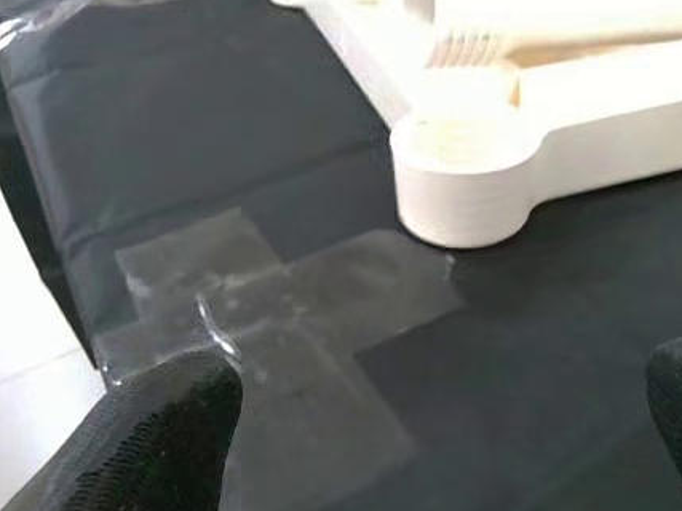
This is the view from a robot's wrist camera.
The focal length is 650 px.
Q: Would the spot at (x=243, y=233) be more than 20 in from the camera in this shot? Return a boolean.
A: False
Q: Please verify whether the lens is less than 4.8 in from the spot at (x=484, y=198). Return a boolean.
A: False
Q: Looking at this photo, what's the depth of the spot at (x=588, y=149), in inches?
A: 9.7 in.
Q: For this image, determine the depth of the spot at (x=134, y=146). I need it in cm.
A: 33.4 cm.
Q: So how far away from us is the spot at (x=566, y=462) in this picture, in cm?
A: 17.1 cm.
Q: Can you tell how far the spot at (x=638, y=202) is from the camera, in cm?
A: 25.5 cm.
